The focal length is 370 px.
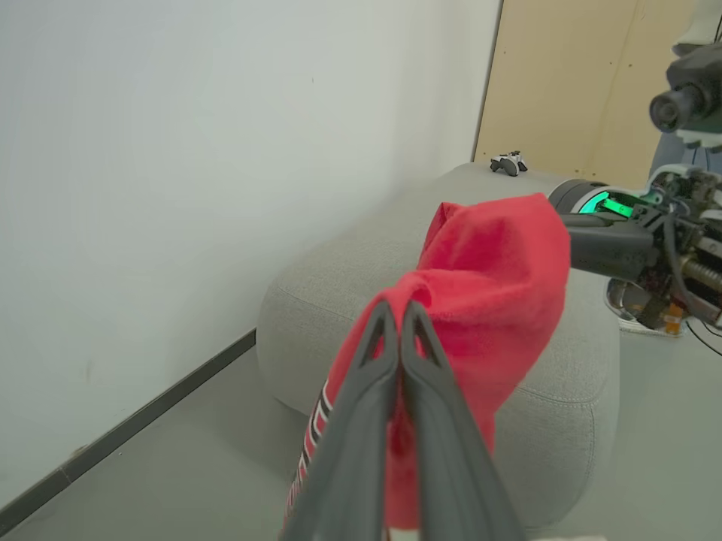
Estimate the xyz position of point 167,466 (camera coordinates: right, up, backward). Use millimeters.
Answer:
(-380, -388, -735)

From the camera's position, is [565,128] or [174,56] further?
[565,128]

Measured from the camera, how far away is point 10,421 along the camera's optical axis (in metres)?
0.605

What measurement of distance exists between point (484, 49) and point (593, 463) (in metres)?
2.085

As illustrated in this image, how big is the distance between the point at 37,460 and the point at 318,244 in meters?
0.782

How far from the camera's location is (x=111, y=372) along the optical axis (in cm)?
72.9

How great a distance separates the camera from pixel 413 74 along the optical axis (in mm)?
1340

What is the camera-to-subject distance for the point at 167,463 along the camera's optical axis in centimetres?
74.1

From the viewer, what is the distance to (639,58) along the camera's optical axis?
5.772ft

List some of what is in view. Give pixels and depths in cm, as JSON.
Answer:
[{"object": "seat", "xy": [563, 391], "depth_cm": 44.7}, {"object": "small gadget", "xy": [510, 162], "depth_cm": 128.3}]

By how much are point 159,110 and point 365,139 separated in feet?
2.177

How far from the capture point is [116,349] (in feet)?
2.384

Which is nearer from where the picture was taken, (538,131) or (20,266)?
(20,266)

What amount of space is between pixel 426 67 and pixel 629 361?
4.182 ft

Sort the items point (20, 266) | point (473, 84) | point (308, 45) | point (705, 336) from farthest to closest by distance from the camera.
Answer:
point (473, 84)
point (705, 336)
point (308, 45)
point (20, 266)

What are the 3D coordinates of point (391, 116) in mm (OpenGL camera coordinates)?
(111, 540, -1297)

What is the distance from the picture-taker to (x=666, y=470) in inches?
27.36

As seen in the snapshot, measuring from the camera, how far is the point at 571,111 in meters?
2.005
